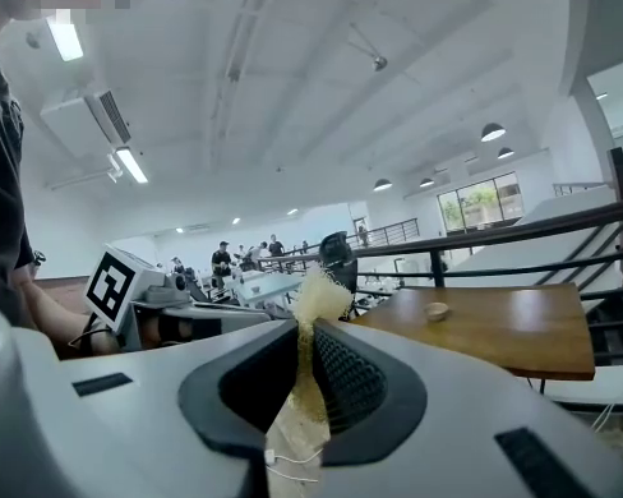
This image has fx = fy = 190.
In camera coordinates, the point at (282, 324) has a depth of 10 centimeters.
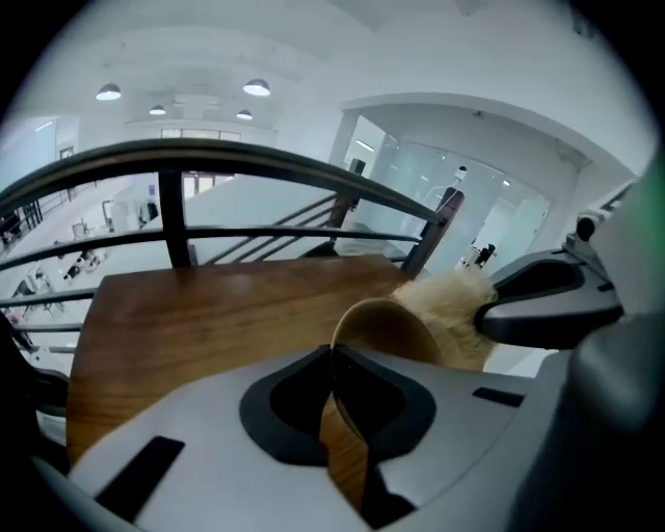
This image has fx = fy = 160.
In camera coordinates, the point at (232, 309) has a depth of 28 centimeters.
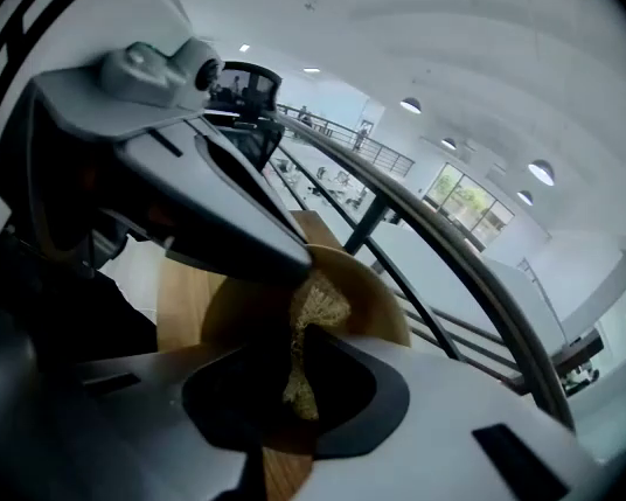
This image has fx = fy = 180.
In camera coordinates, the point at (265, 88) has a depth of 49 centimeters.
